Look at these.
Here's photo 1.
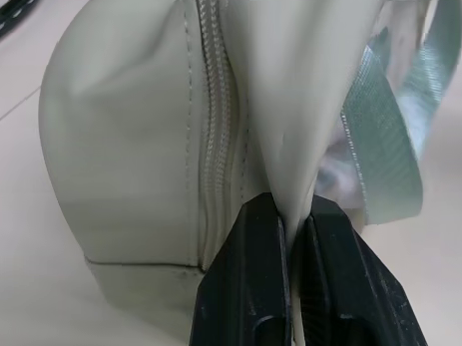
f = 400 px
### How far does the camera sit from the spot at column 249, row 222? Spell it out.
seven centimetres

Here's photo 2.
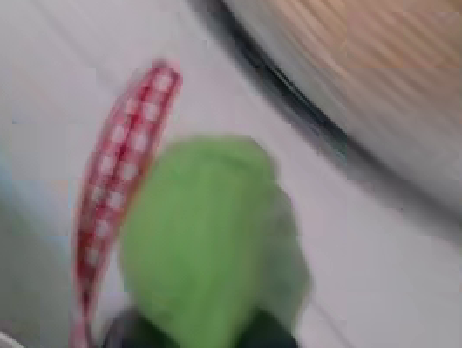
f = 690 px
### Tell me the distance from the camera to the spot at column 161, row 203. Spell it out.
nine centimetres

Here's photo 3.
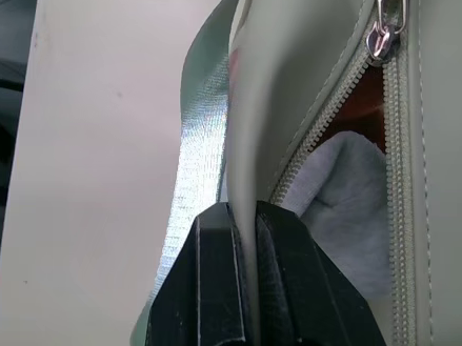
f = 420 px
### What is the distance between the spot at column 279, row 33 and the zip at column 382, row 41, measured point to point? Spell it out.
two centimetres

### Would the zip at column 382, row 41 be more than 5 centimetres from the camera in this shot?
yep

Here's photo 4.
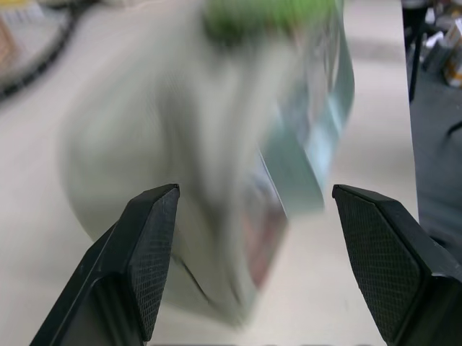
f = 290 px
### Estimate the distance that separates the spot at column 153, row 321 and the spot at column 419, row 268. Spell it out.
six centimetres

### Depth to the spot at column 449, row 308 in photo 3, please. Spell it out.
nine centimetres

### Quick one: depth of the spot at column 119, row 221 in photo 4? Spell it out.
seven centimetres

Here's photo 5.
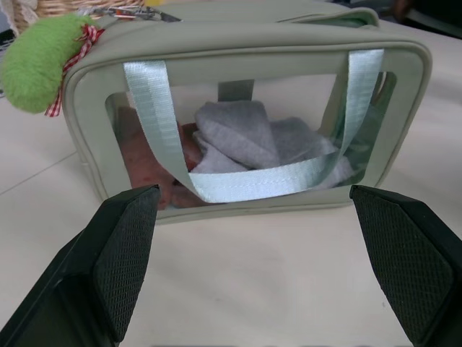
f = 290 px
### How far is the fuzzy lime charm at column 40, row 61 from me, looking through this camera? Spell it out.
fifteen centimetres

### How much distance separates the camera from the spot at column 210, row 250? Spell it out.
twenty-three centimetres

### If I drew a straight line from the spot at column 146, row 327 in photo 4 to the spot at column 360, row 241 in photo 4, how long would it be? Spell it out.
six centimetres

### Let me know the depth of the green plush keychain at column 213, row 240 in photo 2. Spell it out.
eight centimetres

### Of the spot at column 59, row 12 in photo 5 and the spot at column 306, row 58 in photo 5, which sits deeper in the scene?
the spot at column 59, row 12 in photo 5

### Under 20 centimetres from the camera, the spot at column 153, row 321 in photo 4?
yep

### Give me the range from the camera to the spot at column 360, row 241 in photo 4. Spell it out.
nine centimetres

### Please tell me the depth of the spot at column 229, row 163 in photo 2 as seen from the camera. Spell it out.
nine centimetres

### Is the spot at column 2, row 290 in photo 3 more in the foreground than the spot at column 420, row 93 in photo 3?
nope

